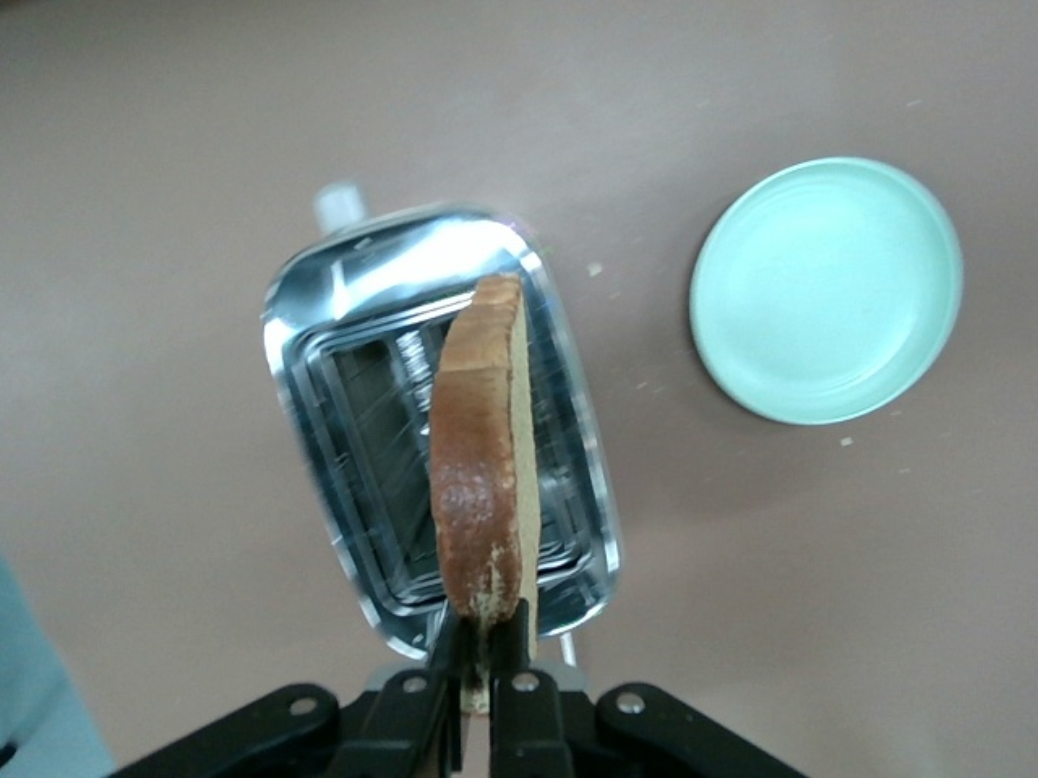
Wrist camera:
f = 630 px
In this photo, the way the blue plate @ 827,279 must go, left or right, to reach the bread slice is left.
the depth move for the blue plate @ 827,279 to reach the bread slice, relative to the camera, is closer
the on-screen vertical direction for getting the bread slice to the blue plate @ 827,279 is up
